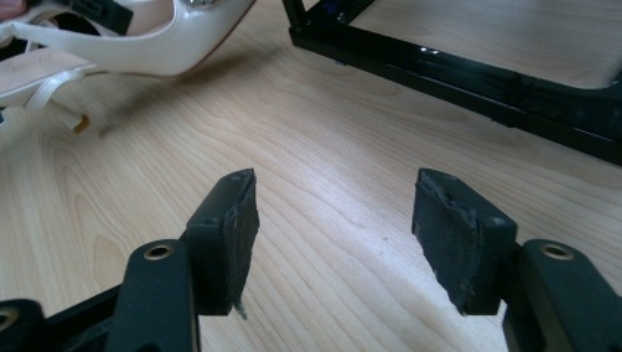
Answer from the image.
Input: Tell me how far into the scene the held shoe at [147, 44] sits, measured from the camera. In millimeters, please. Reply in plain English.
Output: The z-distance from the camera to the held shoe at [147, 44] is 251 millimeters.
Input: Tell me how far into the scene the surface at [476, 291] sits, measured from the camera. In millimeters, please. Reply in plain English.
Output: The z-distance from the camera to the surface at [476, 291] is 73 millimeters.
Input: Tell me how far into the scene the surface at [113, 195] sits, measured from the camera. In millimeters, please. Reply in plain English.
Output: The z-distance from the camera to the surface at [113, 195] is 253 millimeters.
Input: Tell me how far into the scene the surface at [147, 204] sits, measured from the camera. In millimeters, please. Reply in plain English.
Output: The z-distance from the camera to the surface at [147, 204] is 236 millimeters.
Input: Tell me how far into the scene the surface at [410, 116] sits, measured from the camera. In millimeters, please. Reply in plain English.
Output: The z-distance from the camera to the surface at [410, 116] is 209 millimeters.
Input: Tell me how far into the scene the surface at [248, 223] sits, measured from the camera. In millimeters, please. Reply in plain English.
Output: The z-distance from the camera to the surface at [248, 223] is 88 millimeters.
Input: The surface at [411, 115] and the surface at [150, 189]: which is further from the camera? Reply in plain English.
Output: Comparing the surface at [411, 115] with the surface at [150, 189], the object at greater depth is the surface at [150, 189].
